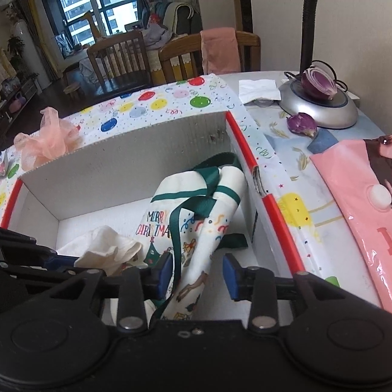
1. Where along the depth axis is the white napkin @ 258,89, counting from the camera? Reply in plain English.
The range from the camera to the white napkin @ 258,89 is 44.0 cm.
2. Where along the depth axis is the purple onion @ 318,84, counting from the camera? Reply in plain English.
The range from the camera to the purple onion @ 318,84 is 31.8 cm.
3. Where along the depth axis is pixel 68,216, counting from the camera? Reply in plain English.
The range from the camera to pixel 68,216 is 30.0 cm.
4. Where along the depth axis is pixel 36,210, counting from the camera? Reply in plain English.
The range from the camera to pixel 36,210 is 25.2 cm.
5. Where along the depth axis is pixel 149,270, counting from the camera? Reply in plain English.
The range from the camera to pixel 149,270 is 10.2 cm.
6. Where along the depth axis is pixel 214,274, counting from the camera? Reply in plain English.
The range from the camera to pixel 214,274 is 22.6 cm.
